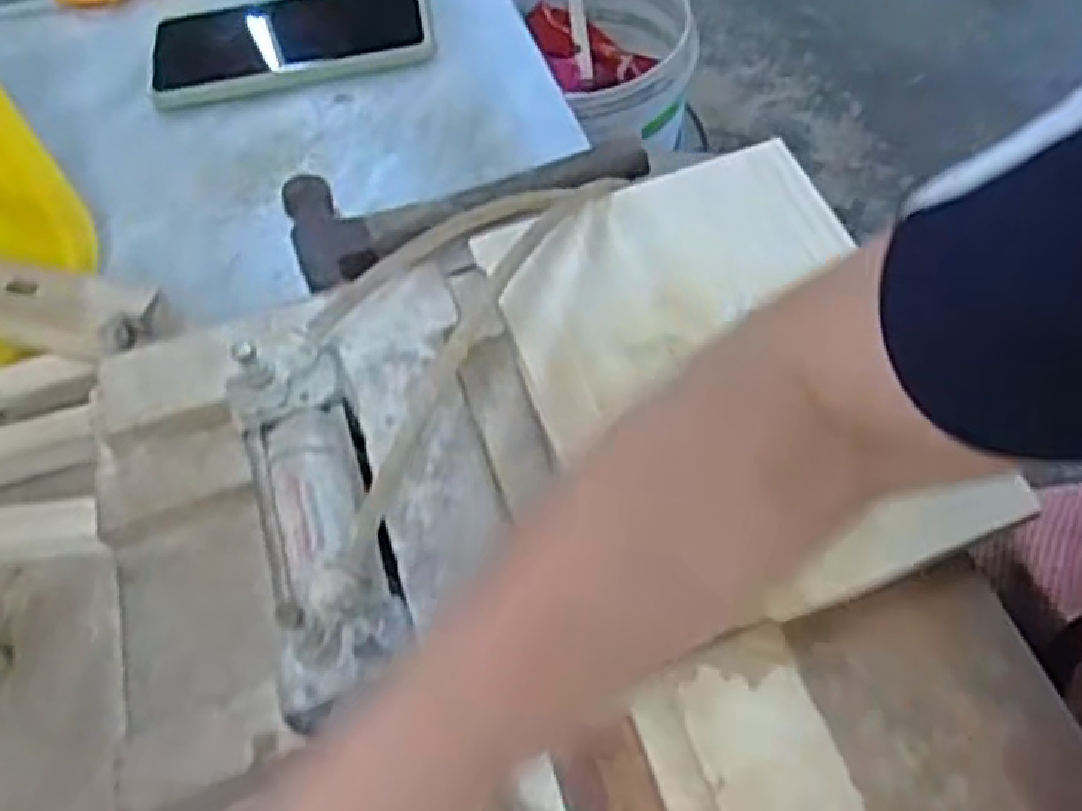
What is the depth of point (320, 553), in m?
0.364
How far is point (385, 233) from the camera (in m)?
0.561
